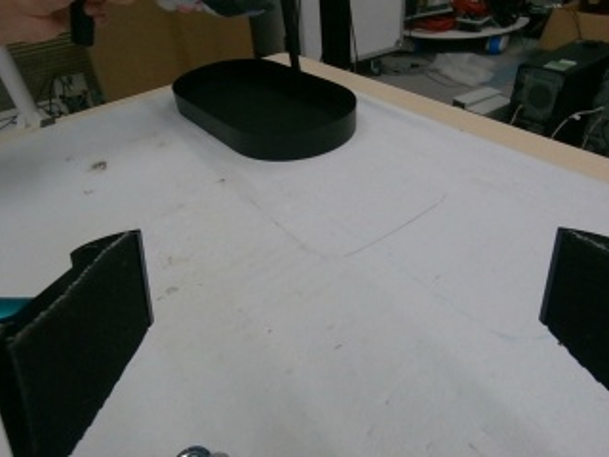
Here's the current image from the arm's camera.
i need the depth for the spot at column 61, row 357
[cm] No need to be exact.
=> 6 centimeters
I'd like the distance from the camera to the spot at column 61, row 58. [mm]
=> 2477 millimeters
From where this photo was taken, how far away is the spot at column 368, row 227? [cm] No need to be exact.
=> 33 centimeters
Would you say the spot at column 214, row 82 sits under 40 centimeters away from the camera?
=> no
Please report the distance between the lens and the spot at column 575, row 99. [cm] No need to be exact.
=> 141 centimeters
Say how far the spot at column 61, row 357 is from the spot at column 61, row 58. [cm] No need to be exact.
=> 300 centimeters
